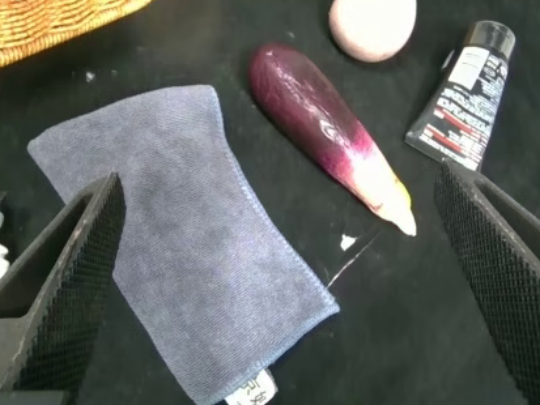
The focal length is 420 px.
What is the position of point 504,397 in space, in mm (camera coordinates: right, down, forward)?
(166, 139, 309)

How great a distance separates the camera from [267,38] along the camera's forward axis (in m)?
0.33

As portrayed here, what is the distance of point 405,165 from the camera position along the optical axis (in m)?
0.34

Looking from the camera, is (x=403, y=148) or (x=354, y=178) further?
(x=403, y=148)

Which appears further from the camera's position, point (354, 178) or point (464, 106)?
point (464, 106)

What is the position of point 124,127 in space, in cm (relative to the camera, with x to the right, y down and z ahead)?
(-8.1, -4.2, 23.0)

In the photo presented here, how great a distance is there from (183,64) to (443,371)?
10.93 inches

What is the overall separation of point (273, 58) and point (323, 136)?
0.06 metres

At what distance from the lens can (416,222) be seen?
32.8 centimetres

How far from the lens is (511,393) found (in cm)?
31.3

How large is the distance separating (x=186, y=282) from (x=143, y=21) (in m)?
0.19

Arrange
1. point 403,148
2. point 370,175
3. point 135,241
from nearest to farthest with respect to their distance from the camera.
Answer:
point 135,241
point 370,175
point 403,148

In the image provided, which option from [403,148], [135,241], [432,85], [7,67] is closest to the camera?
[135,241]

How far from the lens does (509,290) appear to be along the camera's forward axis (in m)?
0.09

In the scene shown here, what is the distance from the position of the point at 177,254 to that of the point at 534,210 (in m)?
0.32

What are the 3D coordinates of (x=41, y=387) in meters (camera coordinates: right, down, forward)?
(-0.039, 0.031, 0.069)

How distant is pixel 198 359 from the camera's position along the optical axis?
215 mm

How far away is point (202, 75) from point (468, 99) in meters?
0.22

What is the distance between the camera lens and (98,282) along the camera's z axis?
0.326 feet

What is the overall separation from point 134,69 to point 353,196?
0.18 meters

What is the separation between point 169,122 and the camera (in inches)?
9.62

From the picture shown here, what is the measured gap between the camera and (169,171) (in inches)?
9.25

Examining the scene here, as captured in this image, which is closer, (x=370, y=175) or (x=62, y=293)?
(x=62, y=293)
